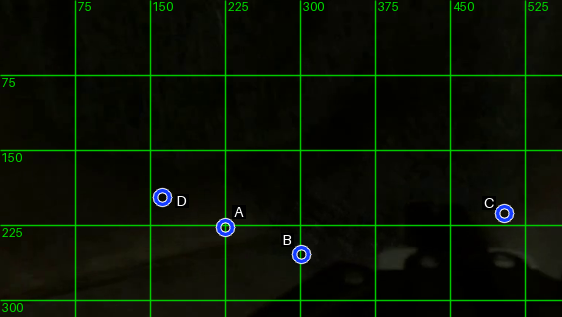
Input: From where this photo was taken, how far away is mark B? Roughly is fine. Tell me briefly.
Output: It's roughly 38 cm from the lens.
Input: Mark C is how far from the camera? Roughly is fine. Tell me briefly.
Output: Somewhere near 42 cm.
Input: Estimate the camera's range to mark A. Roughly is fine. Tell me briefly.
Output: About 38 cm.
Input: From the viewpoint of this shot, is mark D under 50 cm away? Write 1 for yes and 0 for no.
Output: 1
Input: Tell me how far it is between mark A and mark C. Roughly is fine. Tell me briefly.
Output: It comes to 22 cm.
